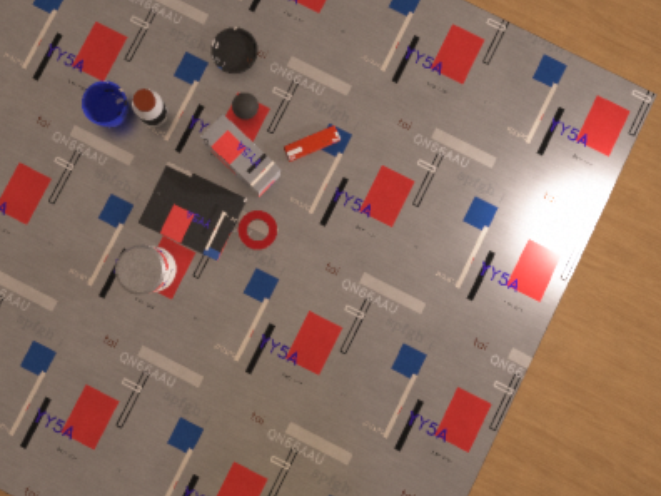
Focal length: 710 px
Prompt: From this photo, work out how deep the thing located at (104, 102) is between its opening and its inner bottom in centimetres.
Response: About 4 cm

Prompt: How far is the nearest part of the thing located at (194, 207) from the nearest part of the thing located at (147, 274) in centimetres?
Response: About 2 cm

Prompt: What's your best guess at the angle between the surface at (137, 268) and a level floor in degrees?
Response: About 0 degrees

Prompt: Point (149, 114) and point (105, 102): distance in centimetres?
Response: About 11 cm

